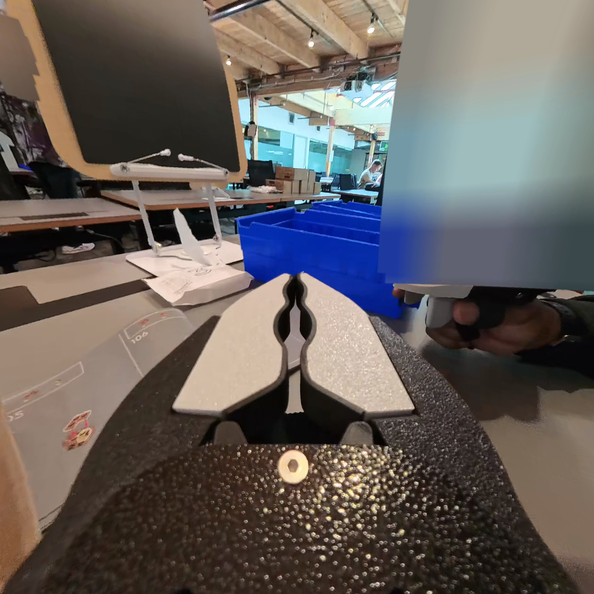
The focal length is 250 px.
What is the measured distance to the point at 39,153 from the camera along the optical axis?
7.189 ft

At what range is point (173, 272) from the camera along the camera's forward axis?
39.5 cm

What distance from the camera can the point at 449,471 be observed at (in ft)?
0.170

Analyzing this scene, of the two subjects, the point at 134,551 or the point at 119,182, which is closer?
the point at 134,551

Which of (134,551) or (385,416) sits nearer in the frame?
(134,551)

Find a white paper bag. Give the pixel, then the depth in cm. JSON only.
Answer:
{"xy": [199, 282], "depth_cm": 34.8}

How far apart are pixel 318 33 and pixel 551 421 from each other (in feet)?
22.826

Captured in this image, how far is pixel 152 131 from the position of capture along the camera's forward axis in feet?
1.447

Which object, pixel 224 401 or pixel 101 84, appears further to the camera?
pixel 101 84

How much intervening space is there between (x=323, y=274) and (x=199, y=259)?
0.738 ft

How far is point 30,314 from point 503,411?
0.516 metres

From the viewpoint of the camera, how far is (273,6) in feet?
13.533

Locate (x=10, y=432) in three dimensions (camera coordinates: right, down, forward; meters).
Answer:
(-0.195, 0.092, 0.170)

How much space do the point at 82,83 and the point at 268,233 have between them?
35.5 cm

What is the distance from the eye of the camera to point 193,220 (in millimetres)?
1801

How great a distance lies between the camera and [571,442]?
0.200 metres

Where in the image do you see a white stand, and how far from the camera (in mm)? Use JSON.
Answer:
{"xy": [170, 173], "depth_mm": 463}

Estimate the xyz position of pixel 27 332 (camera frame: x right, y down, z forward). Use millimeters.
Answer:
(-291, 38, 269)

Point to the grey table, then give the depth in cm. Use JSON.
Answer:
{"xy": [530, 434], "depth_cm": 20.5}

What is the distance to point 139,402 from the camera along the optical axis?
0.064 meters

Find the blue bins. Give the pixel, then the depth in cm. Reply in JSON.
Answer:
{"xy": [308, 247], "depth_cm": 36.0}
